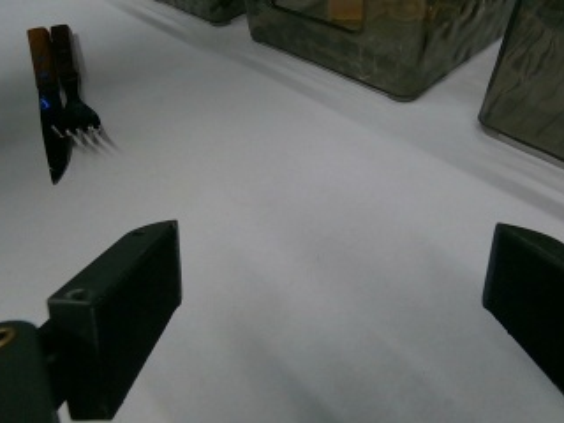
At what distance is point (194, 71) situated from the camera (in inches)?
10.79

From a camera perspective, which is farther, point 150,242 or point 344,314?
point 344,314

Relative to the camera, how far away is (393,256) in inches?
6.01

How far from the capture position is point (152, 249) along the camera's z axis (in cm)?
8.0

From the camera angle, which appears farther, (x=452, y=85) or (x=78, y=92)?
(x=78, y=92)

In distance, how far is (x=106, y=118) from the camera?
0.248 meters

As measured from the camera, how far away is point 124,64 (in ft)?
0.972

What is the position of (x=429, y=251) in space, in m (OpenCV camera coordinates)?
(0.059, 0.016, 0.152)

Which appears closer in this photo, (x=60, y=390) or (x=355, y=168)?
(x=60, y=390)

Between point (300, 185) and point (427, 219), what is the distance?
0.060m

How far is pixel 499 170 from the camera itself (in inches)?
6.92

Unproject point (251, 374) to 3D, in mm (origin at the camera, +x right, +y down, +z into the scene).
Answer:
(-10, 55, 129)

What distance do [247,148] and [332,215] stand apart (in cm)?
6.7

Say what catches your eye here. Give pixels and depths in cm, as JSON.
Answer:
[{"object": "fork", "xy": [81, 110], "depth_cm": 24.8}, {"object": "knife", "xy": [53, 133], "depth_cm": 23.8}]

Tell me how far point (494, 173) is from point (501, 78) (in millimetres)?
44

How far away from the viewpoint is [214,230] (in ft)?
0.571

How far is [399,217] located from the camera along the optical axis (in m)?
0.165

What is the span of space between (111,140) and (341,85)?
143mm
